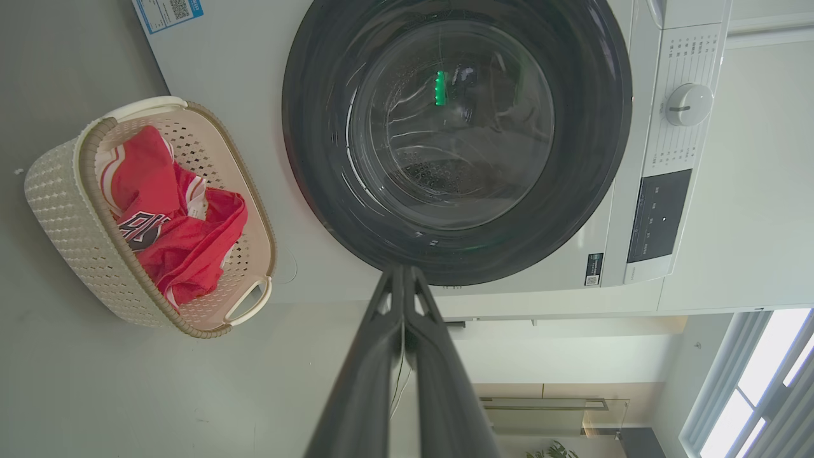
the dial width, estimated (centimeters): 5.9
